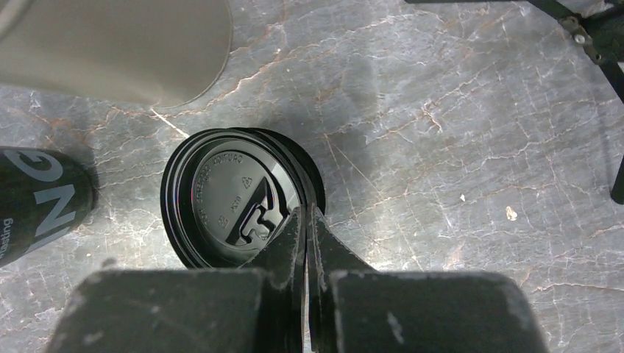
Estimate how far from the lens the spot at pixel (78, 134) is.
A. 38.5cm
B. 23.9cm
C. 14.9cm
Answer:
B
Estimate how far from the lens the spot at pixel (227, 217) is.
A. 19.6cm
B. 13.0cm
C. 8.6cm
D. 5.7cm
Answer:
A
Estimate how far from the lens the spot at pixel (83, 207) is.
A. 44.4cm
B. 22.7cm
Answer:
B
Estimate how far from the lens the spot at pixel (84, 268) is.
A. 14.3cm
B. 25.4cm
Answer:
B
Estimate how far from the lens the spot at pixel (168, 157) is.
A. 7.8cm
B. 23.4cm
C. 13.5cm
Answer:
B
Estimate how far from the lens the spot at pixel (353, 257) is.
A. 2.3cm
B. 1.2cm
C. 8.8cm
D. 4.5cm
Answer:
C
